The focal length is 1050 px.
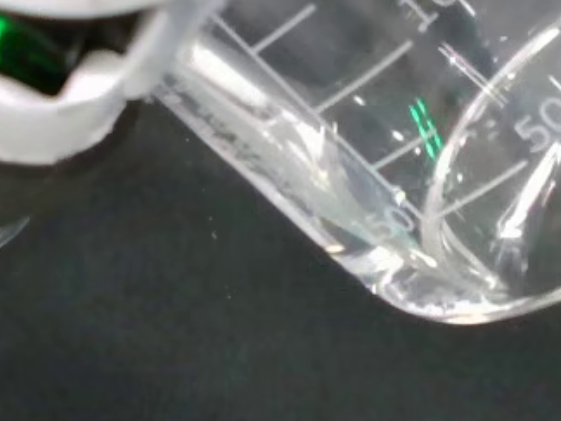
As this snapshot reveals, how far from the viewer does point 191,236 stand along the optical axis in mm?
253

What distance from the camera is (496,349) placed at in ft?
0.859

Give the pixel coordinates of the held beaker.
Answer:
(473, 158)

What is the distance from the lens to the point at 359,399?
0.247 metres

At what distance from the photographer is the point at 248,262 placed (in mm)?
254

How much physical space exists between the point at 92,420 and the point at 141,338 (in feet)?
0.072

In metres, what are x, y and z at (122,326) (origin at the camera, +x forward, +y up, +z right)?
(0.238, -0.027, -0.036)

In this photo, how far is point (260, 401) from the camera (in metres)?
0.240

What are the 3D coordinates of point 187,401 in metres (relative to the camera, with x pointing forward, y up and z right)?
(0.235, -0.043, -0.021)

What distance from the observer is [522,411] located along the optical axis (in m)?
0.257

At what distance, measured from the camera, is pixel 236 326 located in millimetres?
246

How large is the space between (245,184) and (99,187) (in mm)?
36

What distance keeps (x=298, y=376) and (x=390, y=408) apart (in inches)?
0.89

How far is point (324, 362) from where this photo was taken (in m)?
0.248

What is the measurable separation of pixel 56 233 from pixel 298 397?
0.068 metres
